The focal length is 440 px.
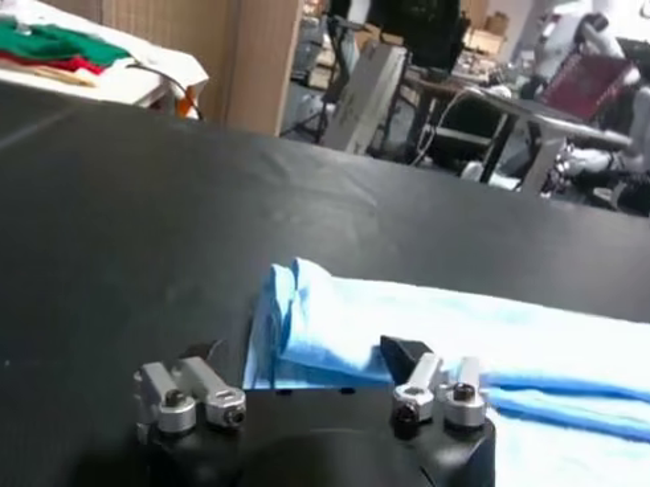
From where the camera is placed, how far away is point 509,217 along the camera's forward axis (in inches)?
20.80

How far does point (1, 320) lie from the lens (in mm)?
204

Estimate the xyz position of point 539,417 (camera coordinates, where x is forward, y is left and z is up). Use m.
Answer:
(0.230, -0.109, -0.089)

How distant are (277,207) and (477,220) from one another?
0.233 m

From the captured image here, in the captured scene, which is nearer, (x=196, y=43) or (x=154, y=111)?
(x=154, y=111)

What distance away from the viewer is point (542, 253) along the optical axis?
45.7 centimetres

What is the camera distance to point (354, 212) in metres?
0.428

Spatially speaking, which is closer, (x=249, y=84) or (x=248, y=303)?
(x=248, y=303)

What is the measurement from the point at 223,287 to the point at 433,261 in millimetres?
191

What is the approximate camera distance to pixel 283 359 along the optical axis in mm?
215

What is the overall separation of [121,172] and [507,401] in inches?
13.55

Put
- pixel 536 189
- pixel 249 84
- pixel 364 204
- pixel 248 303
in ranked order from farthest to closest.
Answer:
pixel 536 189 → pixel 249 84 → pixel 364 204 → pixel 248 303

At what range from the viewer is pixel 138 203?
0.338 metres

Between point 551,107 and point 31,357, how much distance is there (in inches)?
80.08

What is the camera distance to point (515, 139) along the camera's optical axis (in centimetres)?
316.8

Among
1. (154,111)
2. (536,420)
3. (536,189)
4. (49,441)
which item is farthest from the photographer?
(536,189)

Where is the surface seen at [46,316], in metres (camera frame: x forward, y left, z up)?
(0.214, 0.145, -0.038)

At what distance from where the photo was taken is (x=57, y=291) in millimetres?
232

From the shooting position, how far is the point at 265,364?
219 mm

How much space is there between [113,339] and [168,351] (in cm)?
2.9

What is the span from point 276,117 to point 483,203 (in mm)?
1031

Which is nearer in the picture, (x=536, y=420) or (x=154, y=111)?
(x=536, y=420)

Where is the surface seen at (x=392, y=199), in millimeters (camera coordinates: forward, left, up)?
(485, -73, 49)
